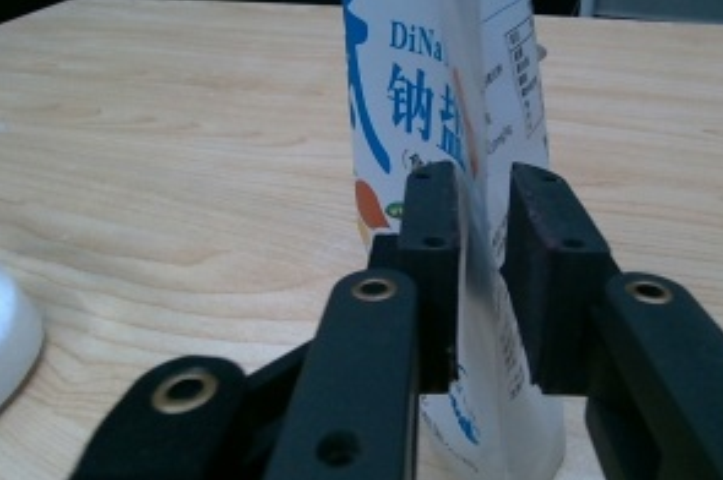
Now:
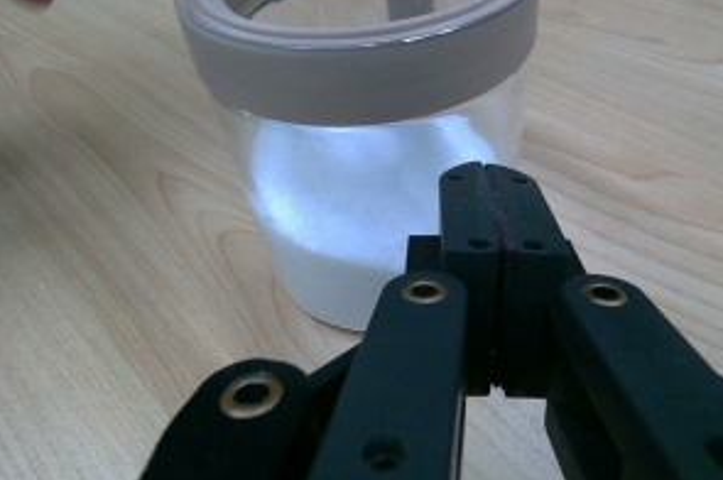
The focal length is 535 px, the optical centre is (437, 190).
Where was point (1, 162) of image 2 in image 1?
out of view
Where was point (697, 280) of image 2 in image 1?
[204, 340]
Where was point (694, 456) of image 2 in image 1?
on the gripper
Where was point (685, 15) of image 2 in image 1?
[289, 106]
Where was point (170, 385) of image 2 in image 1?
out of view
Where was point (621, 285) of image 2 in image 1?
on the gripper
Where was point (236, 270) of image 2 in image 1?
out of view
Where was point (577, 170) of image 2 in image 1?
[138, 270]
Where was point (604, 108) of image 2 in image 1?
[184, 208]
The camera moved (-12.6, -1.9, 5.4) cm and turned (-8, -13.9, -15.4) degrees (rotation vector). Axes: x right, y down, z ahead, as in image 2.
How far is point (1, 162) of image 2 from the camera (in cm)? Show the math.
Match in image 1: out of view, so can't triangulate
Estimated depth ≈ 21.6 cm
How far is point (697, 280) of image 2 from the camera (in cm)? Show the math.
Match in image 1: (204, 340)
Lens distortion: small
Corrected for the turn = (204, 340) rotated by (8, 13.9, 15.4) degrees = (330, 211)
Parallax in x = 330 − 697 = -367 px
Pixels from centre = 330 − 437 = -107 px
Depth = (focal length × move right − pixels from centre × move ahead) / parallax = (535 × (-12.6) − (-107) × 5.4) / (-367) = (-6741 − (-577.8)) / (-367) = -6163.2 / (-367) = 16.8 cm
